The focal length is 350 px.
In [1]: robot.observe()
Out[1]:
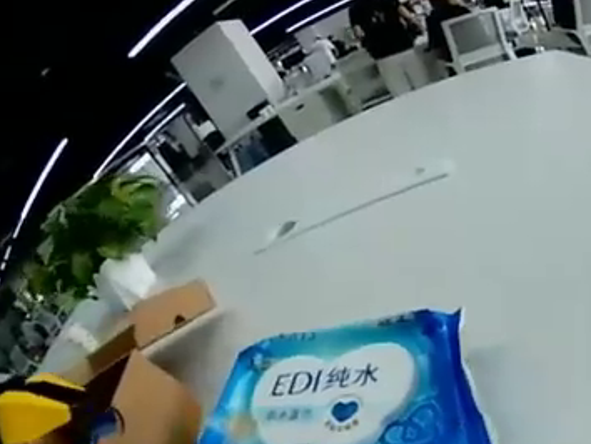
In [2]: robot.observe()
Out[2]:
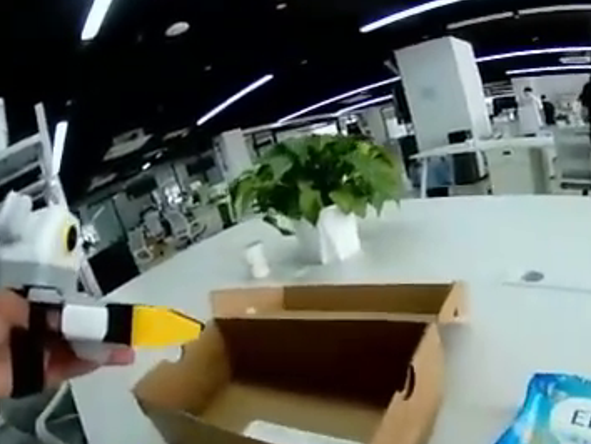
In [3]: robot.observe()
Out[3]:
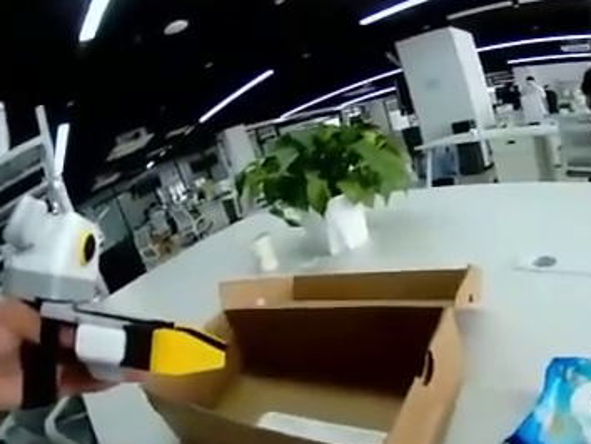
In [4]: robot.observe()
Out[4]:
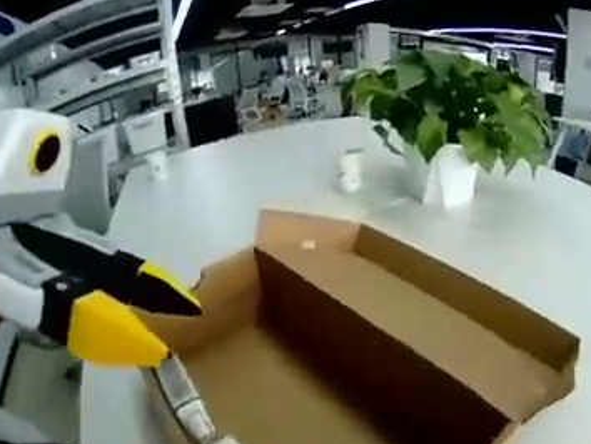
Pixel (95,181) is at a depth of 1154 millimeters.
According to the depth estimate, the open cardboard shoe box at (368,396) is 255 millimeters from the camera.
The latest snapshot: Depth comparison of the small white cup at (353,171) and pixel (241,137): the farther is pixel (241,137).
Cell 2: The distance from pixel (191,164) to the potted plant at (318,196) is 5932 millimeters.
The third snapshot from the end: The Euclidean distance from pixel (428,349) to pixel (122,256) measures 2901 millimeters.
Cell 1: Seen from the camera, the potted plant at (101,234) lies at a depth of 666 millimeters.
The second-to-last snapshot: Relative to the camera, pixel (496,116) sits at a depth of 4871 millimeters.
